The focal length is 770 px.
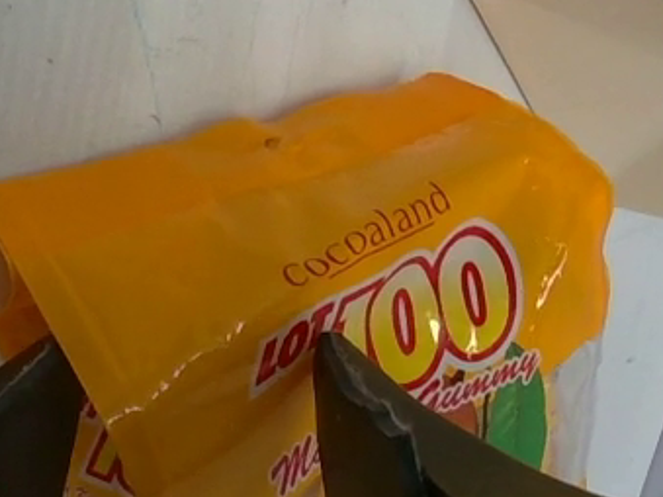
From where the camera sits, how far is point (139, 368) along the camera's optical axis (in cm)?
12.0

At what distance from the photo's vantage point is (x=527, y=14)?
220 millimetres

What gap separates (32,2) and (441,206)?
91mm

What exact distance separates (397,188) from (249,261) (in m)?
0.039

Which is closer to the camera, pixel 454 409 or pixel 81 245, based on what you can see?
pixel 81 245

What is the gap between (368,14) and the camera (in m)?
0.204

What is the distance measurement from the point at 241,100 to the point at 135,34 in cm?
3.3

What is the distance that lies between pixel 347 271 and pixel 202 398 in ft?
0.124

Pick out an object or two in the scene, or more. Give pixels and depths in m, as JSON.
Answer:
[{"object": "orange-yellow bag", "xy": [325, 294], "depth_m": 0.142}]

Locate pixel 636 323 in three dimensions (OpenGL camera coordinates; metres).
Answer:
(0.142, -0.036, -0.381)

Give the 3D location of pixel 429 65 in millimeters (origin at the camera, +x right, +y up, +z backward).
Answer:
(27, 52, -227)

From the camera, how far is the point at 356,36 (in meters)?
0.204

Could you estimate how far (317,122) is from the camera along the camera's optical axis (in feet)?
0.596

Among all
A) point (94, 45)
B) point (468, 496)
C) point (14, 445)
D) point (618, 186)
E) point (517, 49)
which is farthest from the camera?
point (618, 186)

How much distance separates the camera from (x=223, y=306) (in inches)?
5.16

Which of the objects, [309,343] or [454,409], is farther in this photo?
[454,409]

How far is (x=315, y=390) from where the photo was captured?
5.54 inches

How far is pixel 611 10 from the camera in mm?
199
